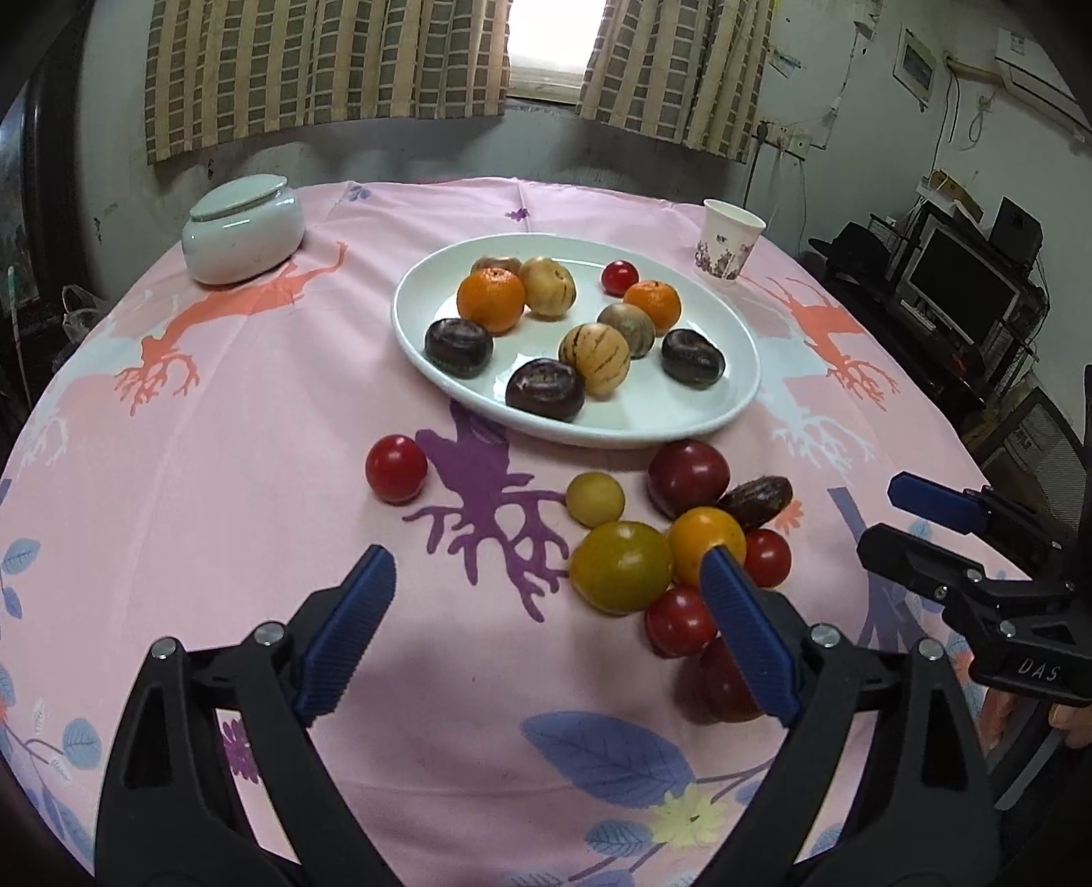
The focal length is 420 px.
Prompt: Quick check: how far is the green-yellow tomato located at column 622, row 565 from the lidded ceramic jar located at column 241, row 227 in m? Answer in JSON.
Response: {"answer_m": 0.401}

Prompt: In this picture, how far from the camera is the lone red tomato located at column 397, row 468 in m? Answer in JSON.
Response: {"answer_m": 0.175}

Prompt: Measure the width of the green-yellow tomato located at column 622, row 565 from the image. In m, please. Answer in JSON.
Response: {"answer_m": 0.040}

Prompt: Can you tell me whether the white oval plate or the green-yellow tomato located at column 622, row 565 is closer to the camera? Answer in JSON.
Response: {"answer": "green-yellow tomato"}

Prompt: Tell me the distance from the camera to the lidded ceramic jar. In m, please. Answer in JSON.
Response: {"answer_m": 0.270}

